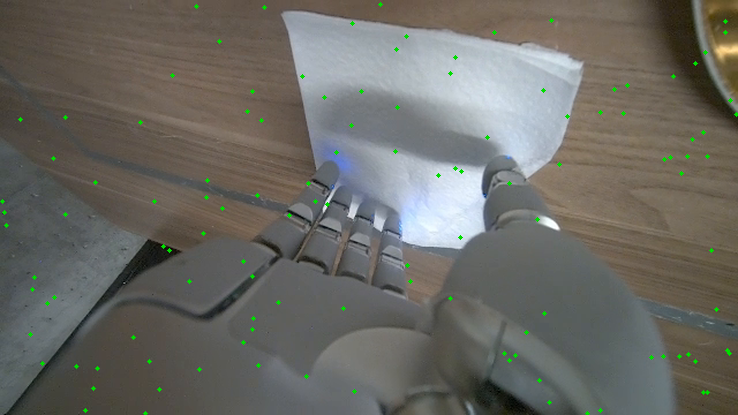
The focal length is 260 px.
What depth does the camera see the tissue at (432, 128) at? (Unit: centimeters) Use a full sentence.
From where the picture was taken, the tissue at (432, 128) is about 15 centimeters away.

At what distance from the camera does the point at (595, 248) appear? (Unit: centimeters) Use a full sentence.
The photo places the point at (595, 248) at a depth of 18 centimeters.

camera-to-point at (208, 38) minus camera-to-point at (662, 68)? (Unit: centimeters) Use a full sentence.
Behind the point at (662, 68), at a greater camera distance, sits the point at (208, 38), by 6 centimeters.

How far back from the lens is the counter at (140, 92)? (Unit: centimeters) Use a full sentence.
From the viewpoint of this photo, the counter at (140, 92) is 21 centimeters away.

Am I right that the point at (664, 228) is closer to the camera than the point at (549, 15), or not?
no

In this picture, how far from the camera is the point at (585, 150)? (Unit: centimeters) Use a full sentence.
In this image, the depth of the point at (585, 150) is roughly 13 centimeters.

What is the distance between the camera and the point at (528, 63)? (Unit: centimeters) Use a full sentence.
Judging by eye, the point at (528, 63) is 11 centimeters from the camera.

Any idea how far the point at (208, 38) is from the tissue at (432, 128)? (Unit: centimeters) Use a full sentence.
distance from the point at (208, 38) to the tissue at (432, 128) is roughly 15 centimeters

